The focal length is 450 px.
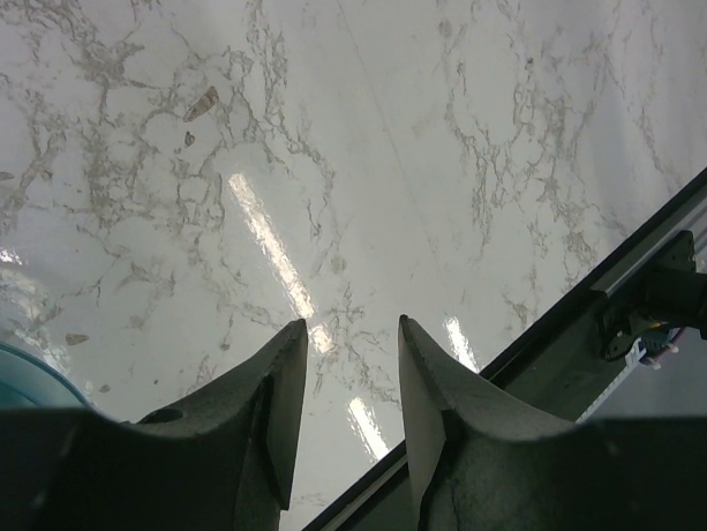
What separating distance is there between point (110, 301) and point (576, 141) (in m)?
0.422

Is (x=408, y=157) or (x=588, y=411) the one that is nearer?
(x=408, y=157)

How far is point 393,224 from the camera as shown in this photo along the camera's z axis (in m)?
0.342

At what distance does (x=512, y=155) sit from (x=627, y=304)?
0.833ft

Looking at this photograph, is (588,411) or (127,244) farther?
(588,411)

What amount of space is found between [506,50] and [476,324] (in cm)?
23.5

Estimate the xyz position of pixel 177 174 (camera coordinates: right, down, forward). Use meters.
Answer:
(-0.102, -0.052, 0.260)

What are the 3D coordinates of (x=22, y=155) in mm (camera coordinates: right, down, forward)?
(-164, -55, 223)

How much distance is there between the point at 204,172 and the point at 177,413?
8.62 inches

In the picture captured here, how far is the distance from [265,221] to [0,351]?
15.8 centimetres

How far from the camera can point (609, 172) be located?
18.59 inches

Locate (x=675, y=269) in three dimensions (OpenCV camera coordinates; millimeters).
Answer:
(377, 5, 523)

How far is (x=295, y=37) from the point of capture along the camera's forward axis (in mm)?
283

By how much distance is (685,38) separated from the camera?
0.507m

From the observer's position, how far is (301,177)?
29.9 centimetres

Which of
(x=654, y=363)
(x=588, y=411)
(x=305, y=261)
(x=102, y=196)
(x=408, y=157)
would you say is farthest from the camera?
(x=654, y=363)

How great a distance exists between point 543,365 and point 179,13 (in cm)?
43.4

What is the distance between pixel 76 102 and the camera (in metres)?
0.231

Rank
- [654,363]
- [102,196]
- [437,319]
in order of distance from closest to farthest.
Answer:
[102,196], [437,319], [654,363]

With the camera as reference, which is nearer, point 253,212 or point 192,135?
point 192,135

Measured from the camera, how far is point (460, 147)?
36.4cm

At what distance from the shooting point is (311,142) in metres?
0.299

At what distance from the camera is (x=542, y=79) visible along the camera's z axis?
1.313 ft
